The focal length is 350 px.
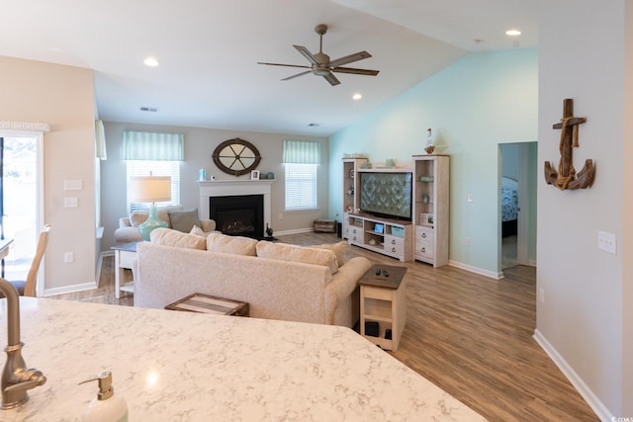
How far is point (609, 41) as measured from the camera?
6.72 feet

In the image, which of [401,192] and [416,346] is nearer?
[416,346]

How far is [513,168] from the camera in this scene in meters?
7.34

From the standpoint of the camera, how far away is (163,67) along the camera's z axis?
14.8 feet

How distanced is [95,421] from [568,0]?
11.6ft

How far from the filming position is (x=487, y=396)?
7.52ft

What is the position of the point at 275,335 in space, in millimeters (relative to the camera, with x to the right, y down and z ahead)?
(-135, 409, 1141)

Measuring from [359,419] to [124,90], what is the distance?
5603mm

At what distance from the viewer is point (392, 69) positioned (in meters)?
5.39

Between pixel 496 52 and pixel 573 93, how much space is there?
2732 millimetres

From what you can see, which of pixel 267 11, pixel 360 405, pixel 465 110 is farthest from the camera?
pixel 465 110

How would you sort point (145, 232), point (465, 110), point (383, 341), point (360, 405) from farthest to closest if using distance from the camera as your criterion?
point (465, 110)
point (145, 232)
point (383, 341)
point (360, 405)

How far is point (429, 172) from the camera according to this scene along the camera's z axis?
5973 millimetres

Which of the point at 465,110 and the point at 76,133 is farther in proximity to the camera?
the point at 465,110

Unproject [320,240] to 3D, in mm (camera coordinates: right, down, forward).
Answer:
(99, 660, 7727)

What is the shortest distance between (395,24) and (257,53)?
1738 millimetres

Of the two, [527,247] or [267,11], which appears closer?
[267,11]

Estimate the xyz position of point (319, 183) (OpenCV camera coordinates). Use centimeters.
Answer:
(9, -71, 895)

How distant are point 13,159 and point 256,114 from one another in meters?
3.74

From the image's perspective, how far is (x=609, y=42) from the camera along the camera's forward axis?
2.05 meters

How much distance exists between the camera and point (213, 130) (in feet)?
24.1

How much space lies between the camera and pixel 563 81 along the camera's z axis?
2.62m

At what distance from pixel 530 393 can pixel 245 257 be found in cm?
228
